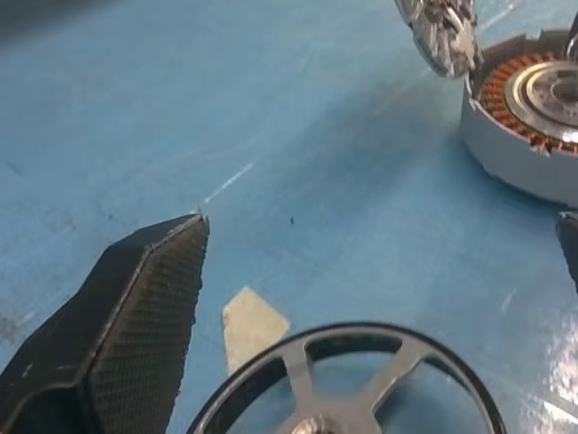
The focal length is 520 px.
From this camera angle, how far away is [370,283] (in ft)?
0.629

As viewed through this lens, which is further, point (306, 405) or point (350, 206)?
point (350, 206)

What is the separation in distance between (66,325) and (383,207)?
0.162 meters

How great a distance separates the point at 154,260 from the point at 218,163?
169 mm

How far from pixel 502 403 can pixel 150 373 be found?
0.120 meters

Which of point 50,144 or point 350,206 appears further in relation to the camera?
point 50,144

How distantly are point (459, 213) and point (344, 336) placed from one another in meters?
0.083

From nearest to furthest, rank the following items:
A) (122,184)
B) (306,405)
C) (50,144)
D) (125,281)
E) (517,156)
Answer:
(125,281), (306,405), (517,156), (122,184), (50,144)

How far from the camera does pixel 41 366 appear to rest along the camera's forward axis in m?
0.064

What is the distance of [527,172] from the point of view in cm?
19.4

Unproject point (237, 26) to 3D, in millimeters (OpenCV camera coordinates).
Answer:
(-34, -126, 339)

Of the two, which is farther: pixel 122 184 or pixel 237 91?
pixel 237 91

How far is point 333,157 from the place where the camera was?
24.0 cm

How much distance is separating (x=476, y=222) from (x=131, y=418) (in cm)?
16.7

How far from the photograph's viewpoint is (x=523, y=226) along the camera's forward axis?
20.2 cm

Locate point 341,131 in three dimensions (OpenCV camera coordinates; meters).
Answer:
(0.026, -0.042, 0.252)

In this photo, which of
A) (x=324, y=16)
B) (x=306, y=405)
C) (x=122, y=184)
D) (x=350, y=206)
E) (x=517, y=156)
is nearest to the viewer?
(x=306, y=405)

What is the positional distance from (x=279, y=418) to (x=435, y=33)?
0.151 meters

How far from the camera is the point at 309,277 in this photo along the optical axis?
0.197 m

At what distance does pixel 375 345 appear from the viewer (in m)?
0.157

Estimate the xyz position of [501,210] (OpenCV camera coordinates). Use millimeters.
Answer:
(88, -3, 208)

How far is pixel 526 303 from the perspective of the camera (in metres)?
0.179

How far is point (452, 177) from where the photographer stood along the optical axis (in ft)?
0.732
